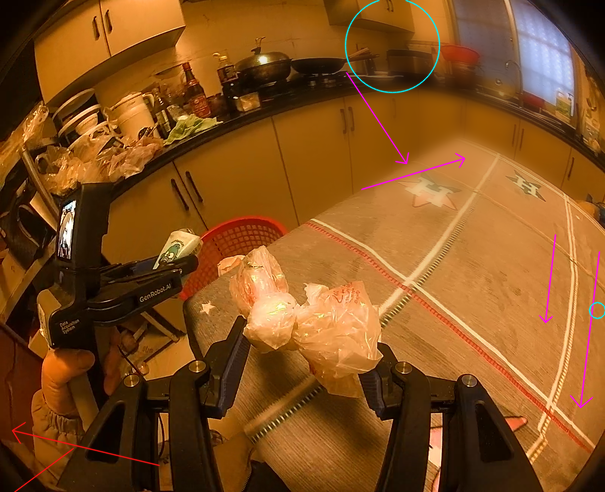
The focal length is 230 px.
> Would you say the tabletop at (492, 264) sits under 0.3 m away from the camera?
Yes
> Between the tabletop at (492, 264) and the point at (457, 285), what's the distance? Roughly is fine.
0.06 m
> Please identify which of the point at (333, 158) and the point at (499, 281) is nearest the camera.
The point at (499, 281)
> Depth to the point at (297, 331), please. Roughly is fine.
0.09 m
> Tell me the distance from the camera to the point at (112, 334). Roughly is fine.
0.13 m
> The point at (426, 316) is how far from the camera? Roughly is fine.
0.18 m
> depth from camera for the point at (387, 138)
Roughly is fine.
1.14 m
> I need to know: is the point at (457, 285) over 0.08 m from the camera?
Yes
